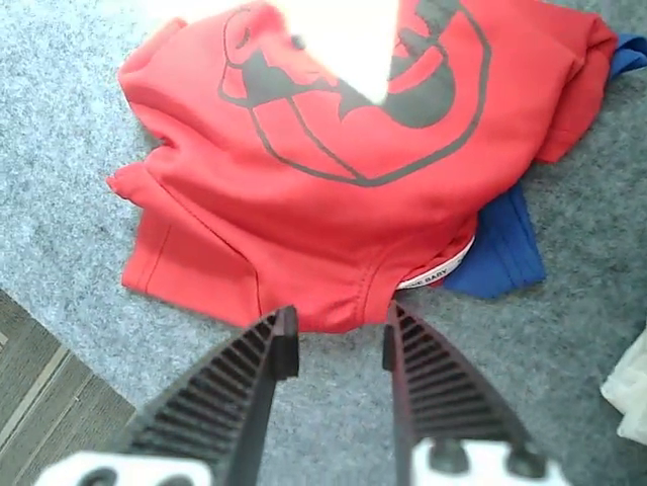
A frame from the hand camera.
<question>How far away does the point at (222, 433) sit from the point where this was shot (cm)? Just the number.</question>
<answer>8.4</answer>
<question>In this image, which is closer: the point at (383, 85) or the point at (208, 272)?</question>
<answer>point at (383, 85)</answer>
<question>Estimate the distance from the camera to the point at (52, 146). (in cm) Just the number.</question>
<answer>30.1</answer>
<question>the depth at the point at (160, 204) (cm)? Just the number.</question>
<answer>24.0</answer>
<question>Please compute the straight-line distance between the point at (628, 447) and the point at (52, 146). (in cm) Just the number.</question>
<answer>38.9</answer>
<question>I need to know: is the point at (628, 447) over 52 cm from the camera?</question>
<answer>No</answer>
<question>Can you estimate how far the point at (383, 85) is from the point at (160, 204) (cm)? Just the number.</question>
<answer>12.9</answer>
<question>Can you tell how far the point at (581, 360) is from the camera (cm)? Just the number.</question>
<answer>25.0</answer>
